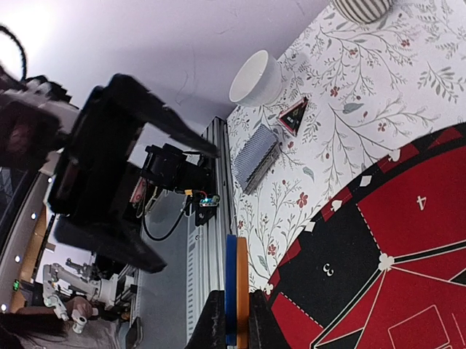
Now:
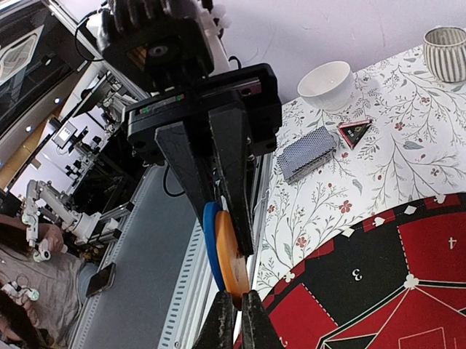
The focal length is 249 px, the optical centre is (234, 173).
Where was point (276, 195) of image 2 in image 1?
[241, 209]
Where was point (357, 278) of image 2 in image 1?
[330, 273]
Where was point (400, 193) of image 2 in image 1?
[351, 165]
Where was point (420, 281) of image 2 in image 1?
[395, 259]
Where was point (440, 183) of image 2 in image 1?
[391, 137]
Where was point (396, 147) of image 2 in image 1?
[336, 116]
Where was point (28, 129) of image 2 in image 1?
[33, 216]
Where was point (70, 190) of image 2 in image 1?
[91, 260]
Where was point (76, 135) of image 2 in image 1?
hidden
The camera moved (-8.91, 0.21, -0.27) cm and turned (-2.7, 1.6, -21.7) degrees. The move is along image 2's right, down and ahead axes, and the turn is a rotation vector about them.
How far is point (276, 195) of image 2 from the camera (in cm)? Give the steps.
In image 1: (241, 209)
Lens distortion: small
Without the rotation = (241, 209) rotated by (2.7, -1.6, 21.7) degrees = (223, 196)
Shift in x = 223 − 276 = -53 px
Pixels from centre = 223 − 234 = -11 px
Depth = (focal length × move right − pixels from centre × move ahead) / shift = (249 × (-8.91) − (-11) × (-0.27)) / (-53) = (-2218.59 − 2.97) / (-53) = -2221.56 / (-53) = 41.9 cm
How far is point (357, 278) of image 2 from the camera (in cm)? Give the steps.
In image 1: (330, 273)
Lens distortion: too large to triangulate
Estimated depth ≈ 23.7 cm
